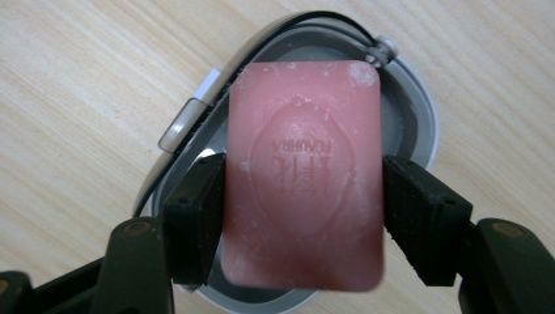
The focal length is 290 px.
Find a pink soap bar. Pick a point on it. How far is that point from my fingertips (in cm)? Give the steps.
Where the fingertips would meet: at (299, 173), depth ≈ 11.2 cm
Pink soap bar: at (303, 216), depth ≈ 8.4 cm
Forward = object depth − fingertip depth = 8.4 − 11.2 = -2.8 cm
Right of the fingertips ≈ -0.1 cm
Down from the fingertips ≈ 1.1 cm
Straight-line distance = √(forward² + right² + down²) = √((-2.8)² + (-0.1)² + 1.1²) = 3.0 cm
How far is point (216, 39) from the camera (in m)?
0.149
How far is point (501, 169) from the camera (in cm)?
16.0
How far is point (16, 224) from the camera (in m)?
0.174
